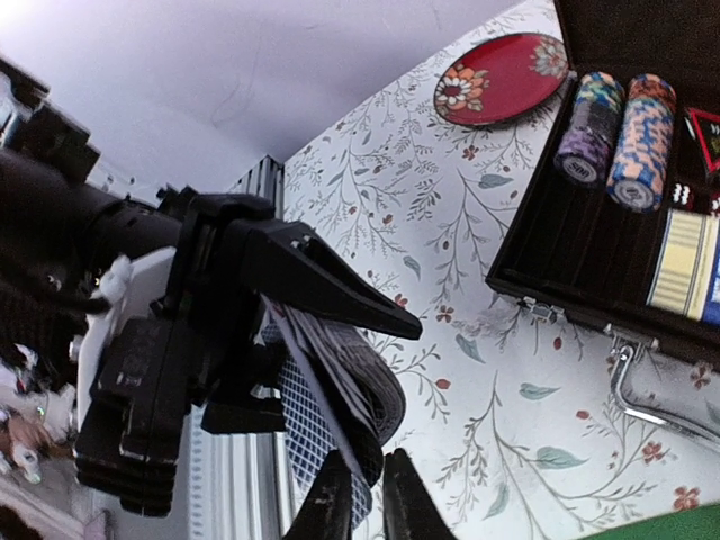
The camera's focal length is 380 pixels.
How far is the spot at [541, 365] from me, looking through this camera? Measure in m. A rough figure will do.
Its depth is about 0.22 m.
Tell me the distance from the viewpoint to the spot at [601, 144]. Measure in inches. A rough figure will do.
Roughly 9 in.
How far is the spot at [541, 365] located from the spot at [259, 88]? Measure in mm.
Estimated: 557 mm.
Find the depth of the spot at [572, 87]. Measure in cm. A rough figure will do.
Depth: 26 cm.
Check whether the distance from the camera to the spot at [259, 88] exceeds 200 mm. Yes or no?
Yes
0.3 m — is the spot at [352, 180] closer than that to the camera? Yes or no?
No
